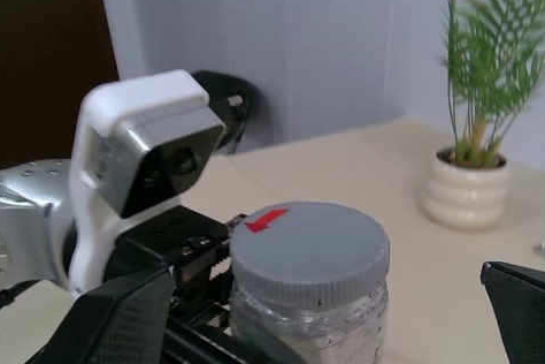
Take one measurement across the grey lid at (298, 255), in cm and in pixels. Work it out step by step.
Actual size ≈ 4.7 cm
Edges: (231, 255), (389, 255)
Size in the image = 389 − 231 = 158 px
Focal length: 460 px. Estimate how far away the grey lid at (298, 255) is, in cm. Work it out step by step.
Depth = focal length × actual size / size in the image = 460 × 4.7 / 158 = 13.7 cm
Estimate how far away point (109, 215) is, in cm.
17.6
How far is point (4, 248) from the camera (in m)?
0.21
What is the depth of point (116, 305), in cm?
7.5
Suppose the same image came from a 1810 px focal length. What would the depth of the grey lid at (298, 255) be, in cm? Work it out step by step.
Depth = focal length × actual size / size in the image = 1810 × 4.7 / 158 = 53.8 cm
